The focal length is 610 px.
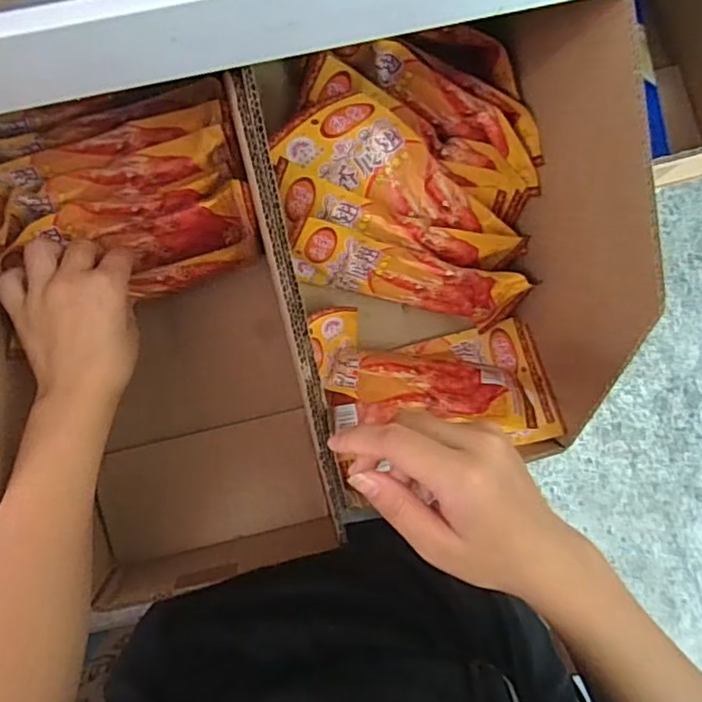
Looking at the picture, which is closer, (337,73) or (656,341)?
(337,73)

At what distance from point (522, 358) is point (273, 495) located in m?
0.253

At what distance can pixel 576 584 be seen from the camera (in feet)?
0.993

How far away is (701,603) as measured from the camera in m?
1.321

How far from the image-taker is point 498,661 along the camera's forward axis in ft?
1.211

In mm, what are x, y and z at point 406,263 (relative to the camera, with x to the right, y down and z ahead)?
(42, -68, 479)

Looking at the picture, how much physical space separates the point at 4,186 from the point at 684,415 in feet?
4.548

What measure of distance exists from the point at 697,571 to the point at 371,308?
3.798 feet

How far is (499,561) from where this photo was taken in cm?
28.7

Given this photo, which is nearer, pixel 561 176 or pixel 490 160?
pixel 561 176

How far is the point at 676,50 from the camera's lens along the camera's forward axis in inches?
22.11

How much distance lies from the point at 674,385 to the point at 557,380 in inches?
40.06

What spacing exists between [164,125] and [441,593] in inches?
14.56

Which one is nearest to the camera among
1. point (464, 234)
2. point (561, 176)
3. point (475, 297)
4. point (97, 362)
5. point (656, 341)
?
point (97, 362)

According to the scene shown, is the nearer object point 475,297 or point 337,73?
point 337,73

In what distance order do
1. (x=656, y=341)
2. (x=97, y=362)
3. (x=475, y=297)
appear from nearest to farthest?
1. (x=97, y=362)
2. (x=475, y=297)
3. (x=656, y=341)

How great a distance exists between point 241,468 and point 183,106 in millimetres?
298

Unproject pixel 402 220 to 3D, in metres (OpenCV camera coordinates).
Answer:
(0.037, -0.100, 0.466)

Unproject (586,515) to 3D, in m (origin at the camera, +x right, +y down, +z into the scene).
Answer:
(0.491, 0.347, 1.320)

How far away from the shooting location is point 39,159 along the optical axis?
0.408m

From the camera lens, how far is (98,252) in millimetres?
412

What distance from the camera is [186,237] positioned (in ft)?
1.492

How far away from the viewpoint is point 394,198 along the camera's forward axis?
469 millimetres
